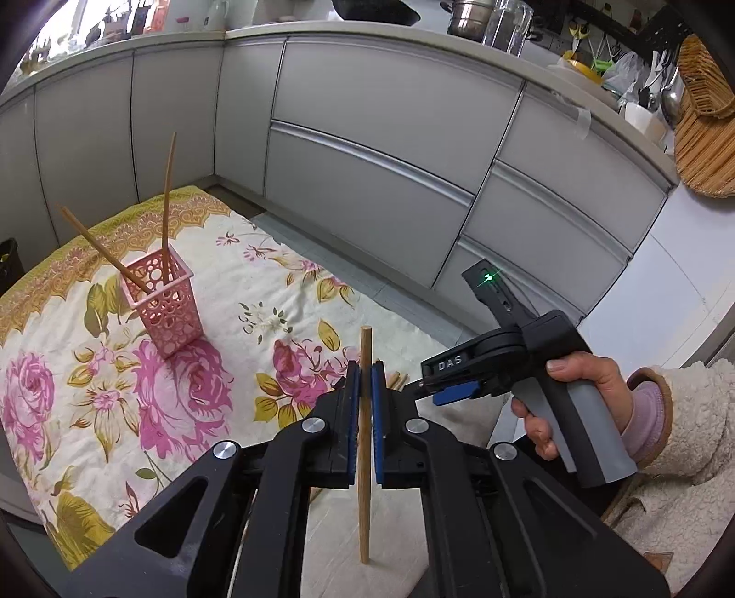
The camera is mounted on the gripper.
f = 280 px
Operator: In terms of distance to the camera, which is greater: pixel <400, 309> or pixel <490, 103>?
A) pixel <400, 309>
B) pixel <490, 103>
Robot: A
Operator: What's nearer the camera in this picture, pixel <418, 270> or pixel <598, 346>?
A) pixel <418, 270>
B) pixel <598, 346>
Robot: B
Operator: Could you estimate how far pixel <384, 80> is from the camera?
A) 6 inches
B) 22 inches
C) 12 inches
D) 3 inches
Robot: B
Operator: Depth of pixel <338, 255> from the viewer?
A) 20 inches
B) 40 inches
Robot: B
Operator: If you measured straight from pixel <598, 346> to pixel <455, 323> with a ruler, what would you get?
A) 12 inches
B) 19 inches
C) 31 inches
Robot: B
Operator: Give an estimate of the distance between pixel <490, 103> and pixel <400, 309>.
A) 26 inches
B) 12 inches
Robot: A
